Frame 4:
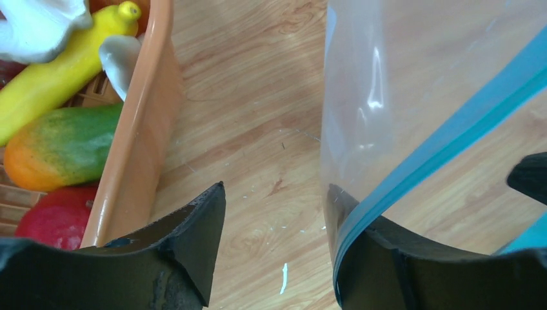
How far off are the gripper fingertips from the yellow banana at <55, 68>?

roughly 8.4 in

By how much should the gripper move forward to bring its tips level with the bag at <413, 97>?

roughly 7.5 in

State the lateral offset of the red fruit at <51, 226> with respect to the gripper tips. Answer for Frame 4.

6.1 in to the left

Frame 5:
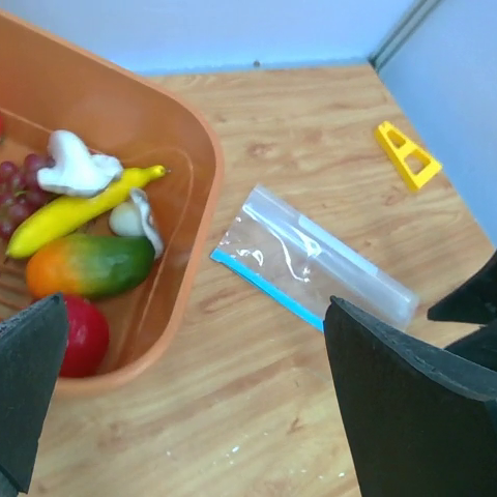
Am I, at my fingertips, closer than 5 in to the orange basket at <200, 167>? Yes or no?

no

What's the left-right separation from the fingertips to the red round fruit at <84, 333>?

3.5 in to the left

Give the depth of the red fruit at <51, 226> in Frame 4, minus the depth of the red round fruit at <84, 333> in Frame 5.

-6.4 in

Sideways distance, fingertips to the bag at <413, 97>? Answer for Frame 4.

6.5 in to the right

